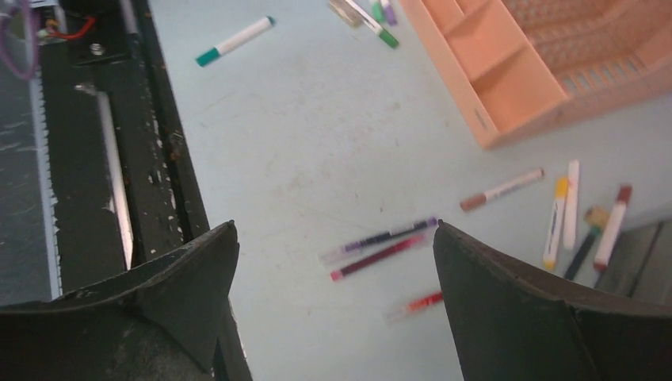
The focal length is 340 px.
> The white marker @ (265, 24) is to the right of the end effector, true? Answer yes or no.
No.
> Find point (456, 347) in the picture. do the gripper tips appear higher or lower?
The gripper tips are higher in the picture.
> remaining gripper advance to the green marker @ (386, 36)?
39.6 centimetres in the pointing direction.
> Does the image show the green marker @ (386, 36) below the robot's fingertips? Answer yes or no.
No.
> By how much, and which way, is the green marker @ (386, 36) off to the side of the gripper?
Estimate: 7.0 centimetres to the right.
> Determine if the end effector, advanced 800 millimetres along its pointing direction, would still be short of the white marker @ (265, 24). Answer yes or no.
No.
